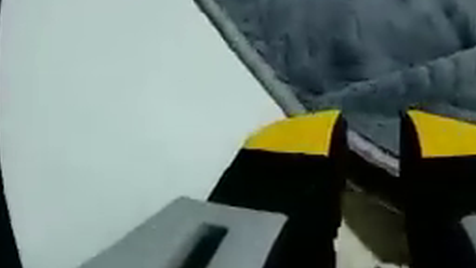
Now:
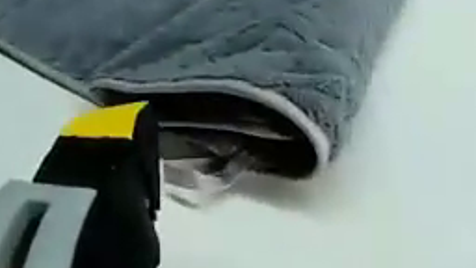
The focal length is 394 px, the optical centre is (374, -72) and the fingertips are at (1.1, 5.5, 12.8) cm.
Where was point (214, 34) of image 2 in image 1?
out of view
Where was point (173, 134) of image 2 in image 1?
[389, 219]
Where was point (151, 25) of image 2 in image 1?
[398, 49]
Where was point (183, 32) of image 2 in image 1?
[447, 85]
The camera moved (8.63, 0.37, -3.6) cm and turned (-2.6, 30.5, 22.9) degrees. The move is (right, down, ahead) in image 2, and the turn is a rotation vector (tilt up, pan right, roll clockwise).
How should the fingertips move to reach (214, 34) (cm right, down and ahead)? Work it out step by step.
Match in image 1: out of view, so can't triangulate
Estimated depth: about 23.0 cm
Right of the camera: about -10.1 cm
Down from the camera: about 6.8 cm
From the fingertips = (right, down, depth) - fingertips = (-10.1, 6.8, 23.0) - (1.1, 5.5, 12.8) = (-11.2, 1.3, 10.2) cm
Between the fingers? no
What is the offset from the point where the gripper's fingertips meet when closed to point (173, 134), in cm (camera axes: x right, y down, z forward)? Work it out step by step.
Match in image 1: (389, 219)
Lens distortion: too large to triangulate
Estimated depth: about 16.4 cm
Right of the camera: about -10.3 cm
Down from the camera: about 10.7 cm
From the fingertips = (right, down, depth) - fingertips = (-10.3, 10.7, 16.4) - (1.1, 5.5, 12.8) = (-11.4, 5.2, 3.6) cm
Between the fingers? no
